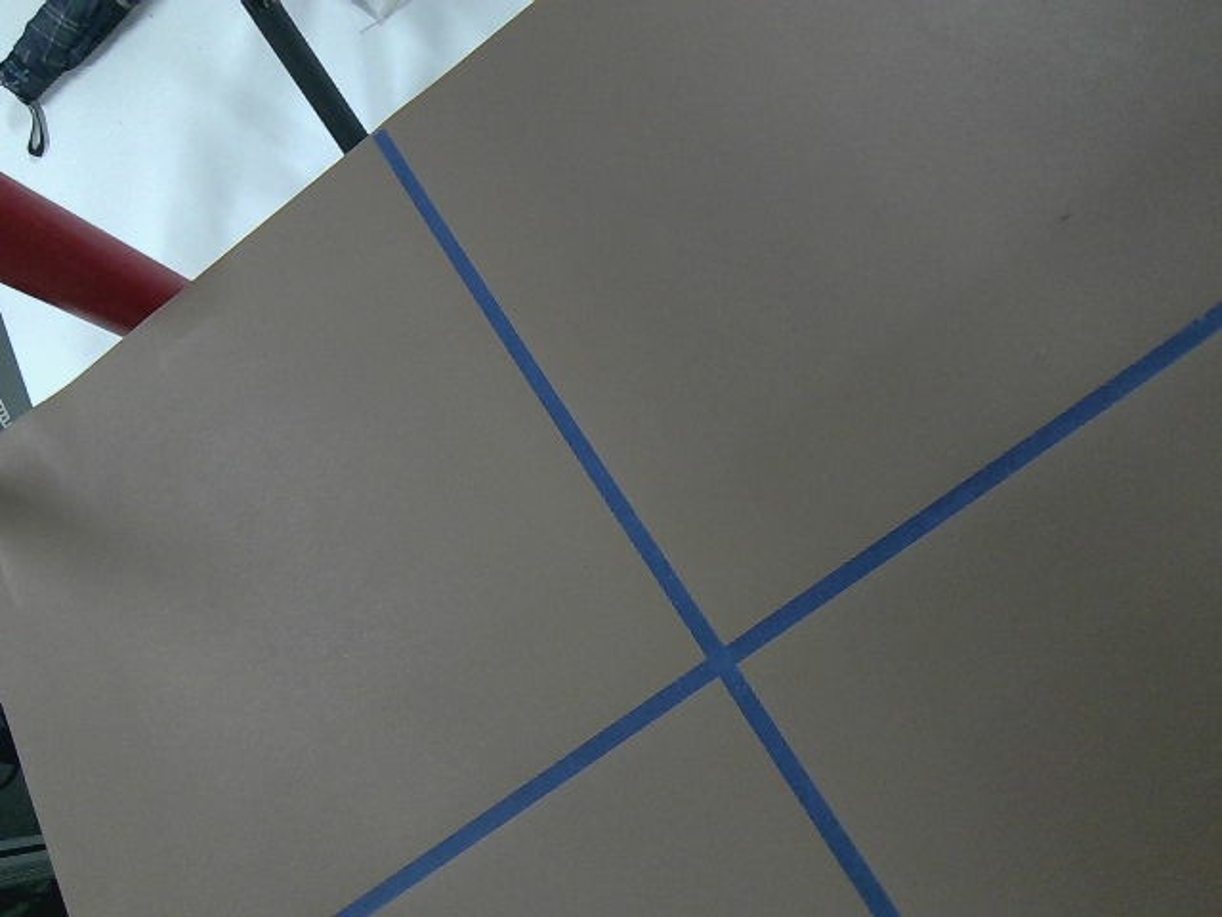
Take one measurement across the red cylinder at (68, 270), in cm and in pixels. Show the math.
Physical span ≈ 5.7 cm
Endpoints: (51, 303), (93, 228)
Span in the image = √((93 - 51)² + (303 - 228)²) = 86 px
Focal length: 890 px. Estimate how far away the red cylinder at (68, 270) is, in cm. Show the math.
Distance = focal length · physical span / span in the image = 890 · 5.7 / 86 = 59.0 cm
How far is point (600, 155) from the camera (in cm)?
51.3
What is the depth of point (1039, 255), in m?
0.426
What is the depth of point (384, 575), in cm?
49.4
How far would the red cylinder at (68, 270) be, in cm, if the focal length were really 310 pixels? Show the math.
Distance = focal length · physical span / span in the image = 310 · 5.7 / 86 = 20.5 cm
